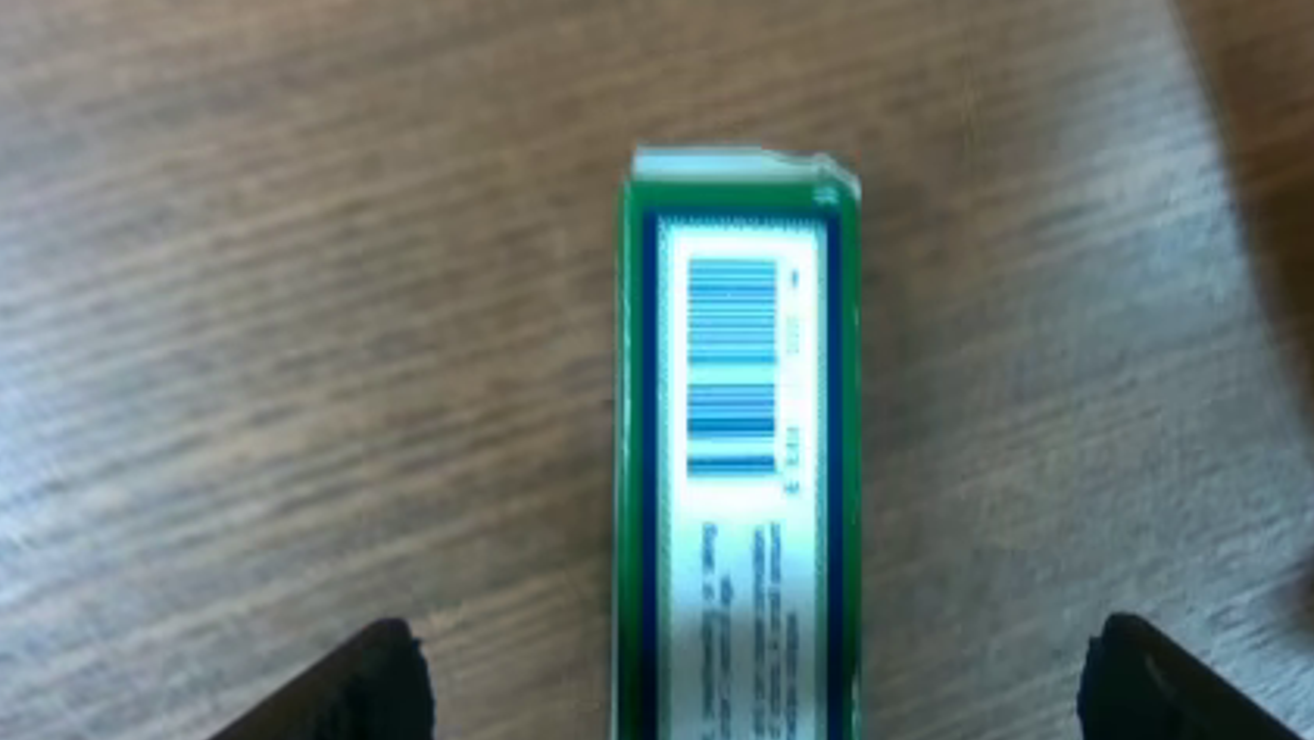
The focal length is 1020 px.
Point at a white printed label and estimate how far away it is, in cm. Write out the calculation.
Location: (744, 270)
Opposite edges: (663, 546), (822, 546)
Apparent span = 822 - 663 = 159 px
Actual span ≈ 1.7 cm
Distance = focal length * actual span / apparent span = 1020 * 1.7 / 159 = 10.9 cm
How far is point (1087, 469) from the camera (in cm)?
15.0
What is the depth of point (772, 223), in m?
0.106
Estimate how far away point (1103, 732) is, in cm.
9.1
